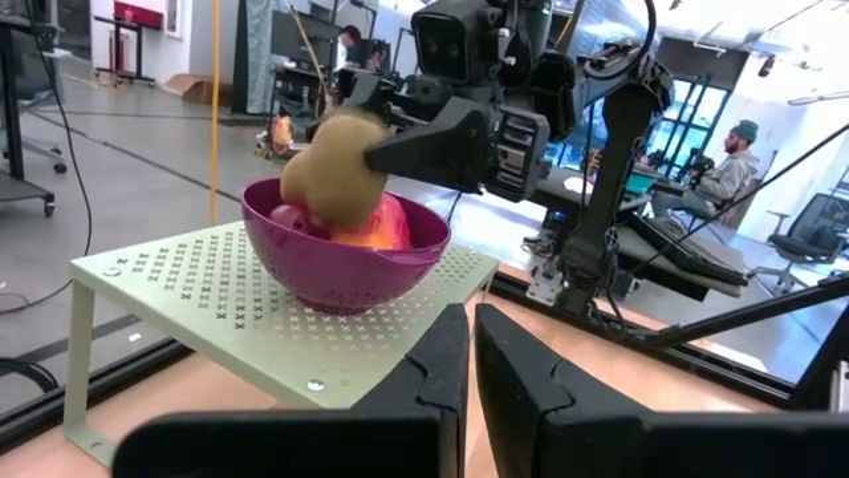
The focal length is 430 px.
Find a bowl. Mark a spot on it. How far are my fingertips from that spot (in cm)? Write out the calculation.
Where the fingertips would meet: at (467, 318), depth ≈ 11.0 cm
Bowl: at (342, 278), depth ≈ 25.4 cm
Forward = object depth − fingertip depth = 25.4 − 11.0 = 14.4 cm
Right of the fingertips ≈ -6.0 cm
Down from the fingertips ≈ 0.1 cm
Distance = √(forward² + right² + down²) = √(14.4² + (-6.0)² + 0.1²) = 15.6 cm
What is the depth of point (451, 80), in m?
0.309
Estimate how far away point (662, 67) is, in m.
0.544
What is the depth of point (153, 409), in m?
0.375
